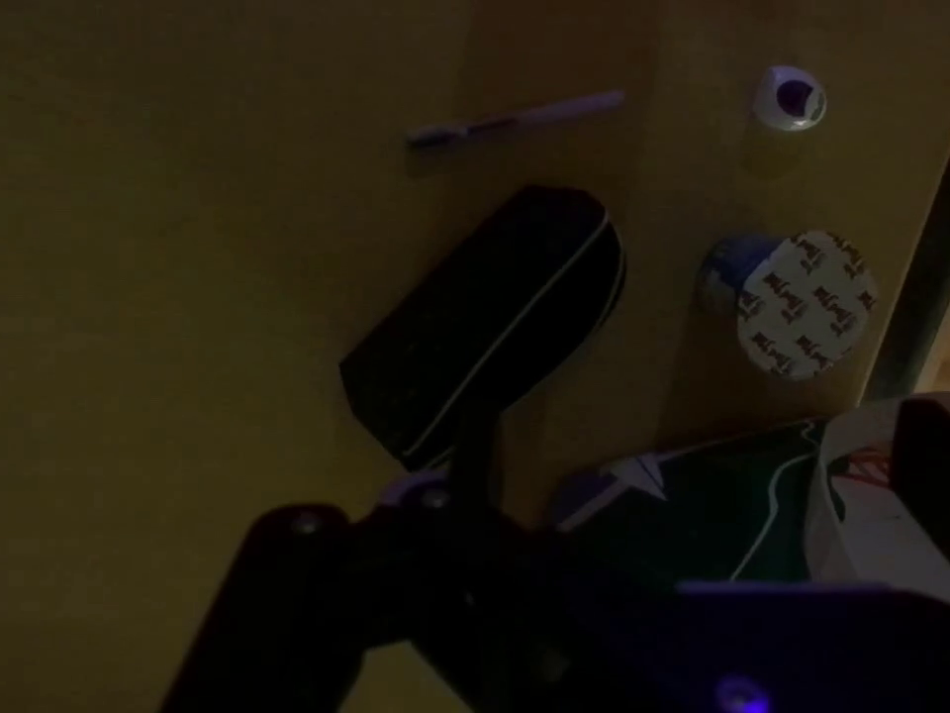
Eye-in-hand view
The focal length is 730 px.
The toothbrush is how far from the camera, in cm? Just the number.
45.8
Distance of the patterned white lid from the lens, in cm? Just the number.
45.9
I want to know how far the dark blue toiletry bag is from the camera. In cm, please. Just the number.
38.7
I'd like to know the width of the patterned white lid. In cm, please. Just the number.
9.4
